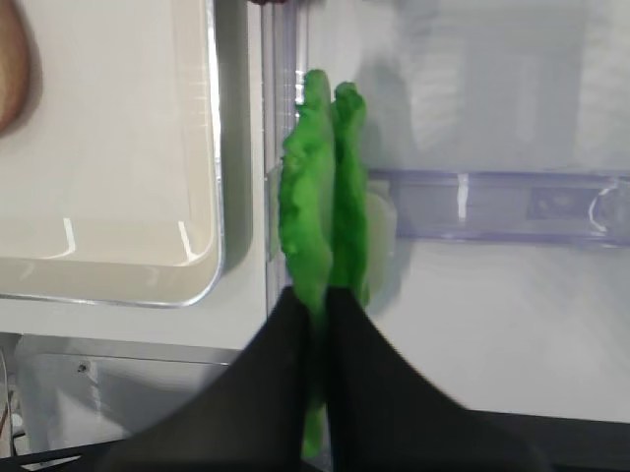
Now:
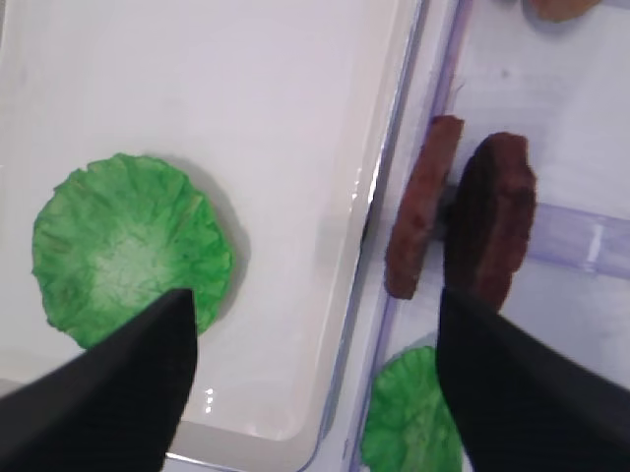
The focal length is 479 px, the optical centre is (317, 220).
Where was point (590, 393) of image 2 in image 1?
on the gripper
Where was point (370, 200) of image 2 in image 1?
out of view
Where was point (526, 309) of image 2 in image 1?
[476, 26]
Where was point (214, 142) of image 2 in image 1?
out of view
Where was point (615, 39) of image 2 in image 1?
out of view
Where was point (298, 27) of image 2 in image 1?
out of view
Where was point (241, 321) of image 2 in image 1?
[99, 124]
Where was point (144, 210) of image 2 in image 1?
out of view
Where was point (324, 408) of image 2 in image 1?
[219, 212]
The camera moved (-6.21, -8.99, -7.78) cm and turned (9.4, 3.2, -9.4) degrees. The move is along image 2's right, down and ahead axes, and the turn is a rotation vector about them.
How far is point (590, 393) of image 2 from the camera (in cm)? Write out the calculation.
In image 1: it moves with the camera, so can't triangulate
Depth ≈ 7.3 cm
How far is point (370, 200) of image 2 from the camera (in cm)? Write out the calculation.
In image 1: out of view, so can't triangulate
Depth ≈ 29.0 cm
